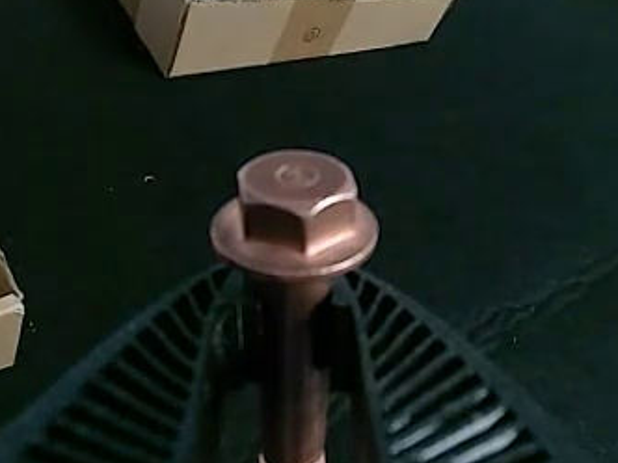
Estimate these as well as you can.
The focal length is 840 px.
What's the depth to point (53, 344)? I need it in millimeters.
Approximately 315mm.

What's the depth to point (445, 305)? I need it in millimeters.
Approximately 395mm.

What's the depth to point (604, 410)? I need it in millimeters.
Approximately 393mm.

What's the depth to point (34, 30)? I need it in millimeters.
Approximately 401mm.

What's the depth to point (551, 231)? I need it in millimeters.
Approximately 456mm.

What's the depth to point (574, 157)? I need it in millimeters.
Approximately 507mm.

